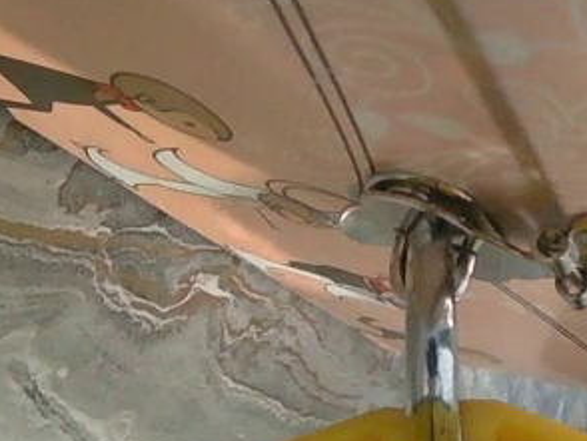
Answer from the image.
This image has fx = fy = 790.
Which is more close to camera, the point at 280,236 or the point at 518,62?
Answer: the point at 518,62
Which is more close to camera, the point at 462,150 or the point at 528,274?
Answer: the point at 462,150
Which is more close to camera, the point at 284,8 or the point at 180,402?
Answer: the point at 284,8
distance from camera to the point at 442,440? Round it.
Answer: about 7 centimeters
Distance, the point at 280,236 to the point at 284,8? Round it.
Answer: about 7 centimeters
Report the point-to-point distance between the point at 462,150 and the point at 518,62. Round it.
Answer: about 2 centimeters
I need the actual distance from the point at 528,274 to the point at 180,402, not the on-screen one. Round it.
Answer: about 7 centimeters
